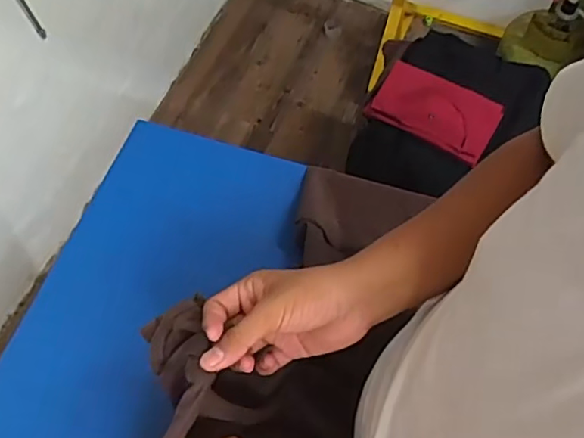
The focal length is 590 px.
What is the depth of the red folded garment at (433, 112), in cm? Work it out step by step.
Edges: (381, 84), (491, 138)
Actual size ≈ 25.0 cm
Size in the image = √((491 − 381)² + (138 − 84)²) = 123 px
Depth = focal length × actual size ÷ size in the image = 590 × 25.0 ÷ 123 = 119.9 cm
